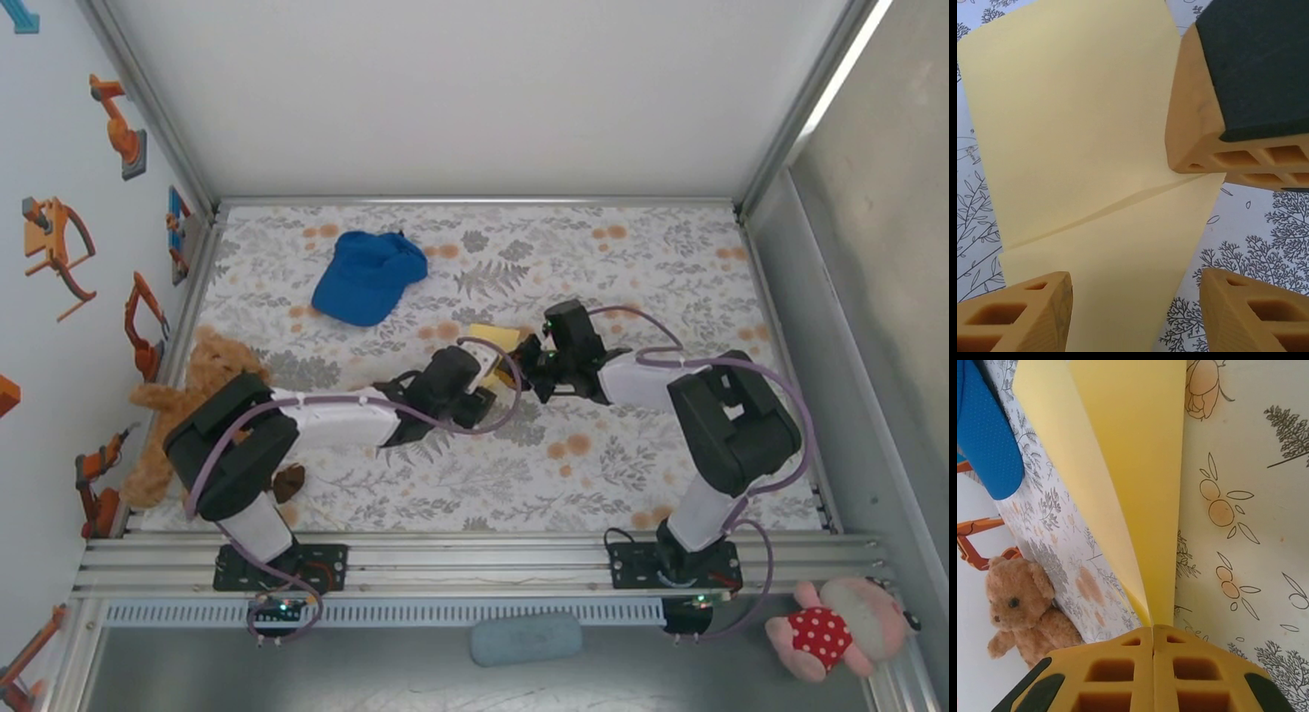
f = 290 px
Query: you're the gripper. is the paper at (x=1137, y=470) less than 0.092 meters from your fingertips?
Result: yes
